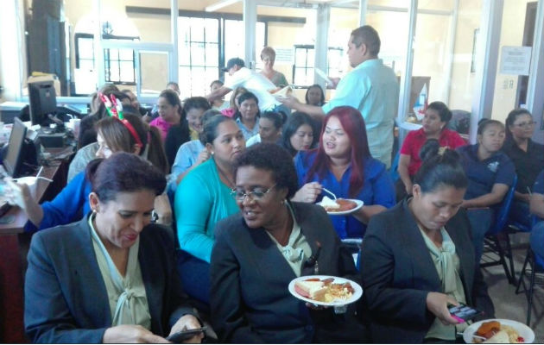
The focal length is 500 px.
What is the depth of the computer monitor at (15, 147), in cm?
319.9
